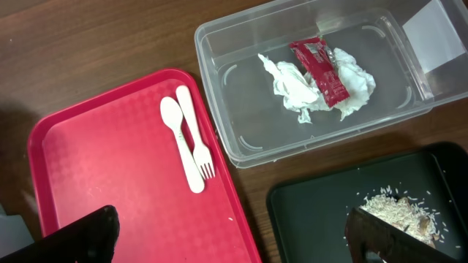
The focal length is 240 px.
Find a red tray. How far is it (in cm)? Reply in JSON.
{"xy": [125, 183], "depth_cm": 37.6}
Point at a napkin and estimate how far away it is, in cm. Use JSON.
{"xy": [307, 84], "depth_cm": 34.5}
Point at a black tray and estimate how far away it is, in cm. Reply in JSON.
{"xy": [314, 212], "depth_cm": 34.1}
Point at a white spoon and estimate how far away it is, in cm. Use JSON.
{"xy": [179, 139], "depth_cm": 36.9}
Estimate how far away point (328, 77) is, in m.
0.331
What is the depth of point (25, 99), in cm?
42.5
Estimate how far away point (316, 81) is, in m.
0.341
